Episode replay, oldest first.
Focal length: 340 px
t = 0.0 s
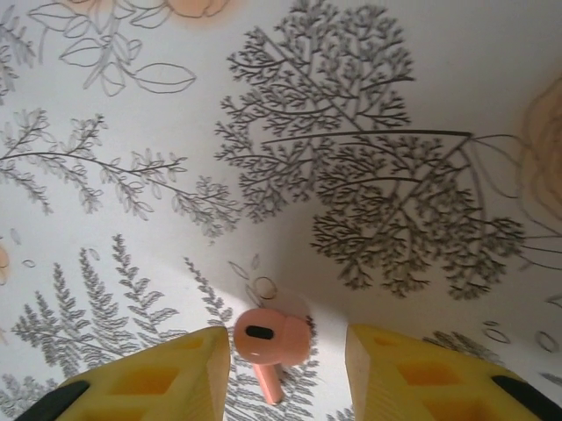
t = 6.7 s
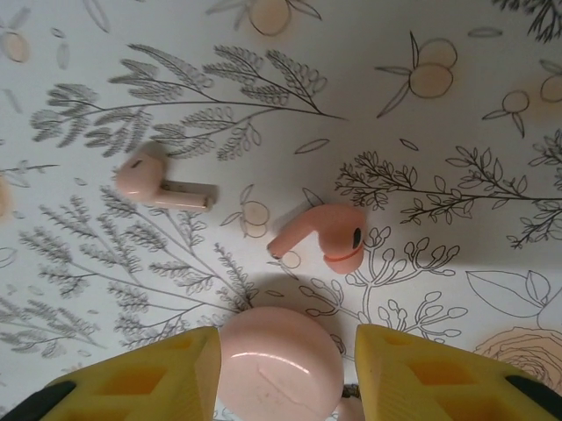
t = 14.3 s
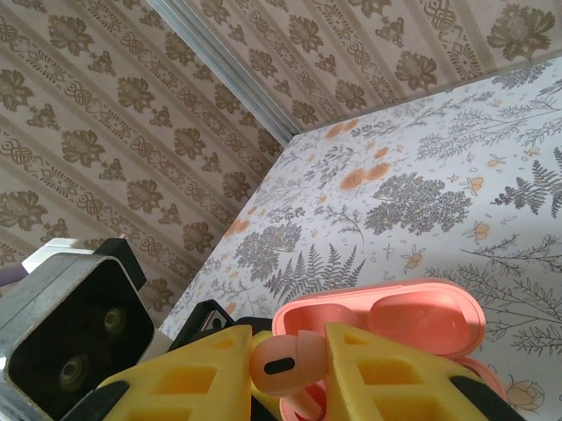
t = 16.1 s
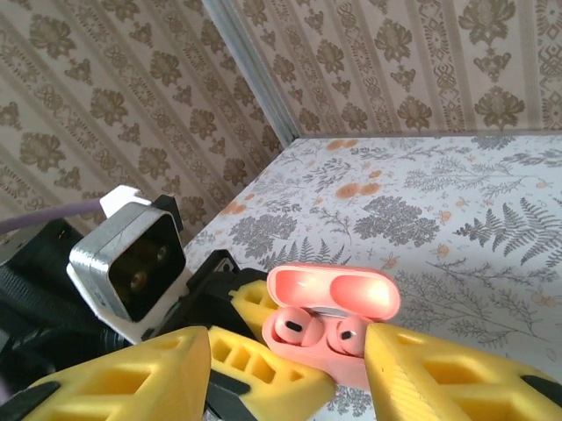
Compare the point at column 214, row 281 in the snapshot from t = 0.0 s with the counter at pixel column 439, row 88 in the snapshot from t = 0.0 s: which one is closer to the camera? The counter at pixel column 439, row 88 in the snapshot from t = 0.0 s.
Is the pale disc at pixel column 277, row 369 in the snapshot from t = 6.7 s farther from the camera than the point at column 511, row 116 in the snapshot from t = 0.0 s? Yes.
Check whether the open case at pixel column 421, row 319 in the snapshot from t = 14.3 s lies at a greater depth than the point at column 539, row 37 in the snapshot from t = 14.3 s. No.
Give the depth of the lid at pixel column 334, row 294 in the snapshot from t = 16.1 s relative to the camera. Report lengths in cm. ~14.7 cm.
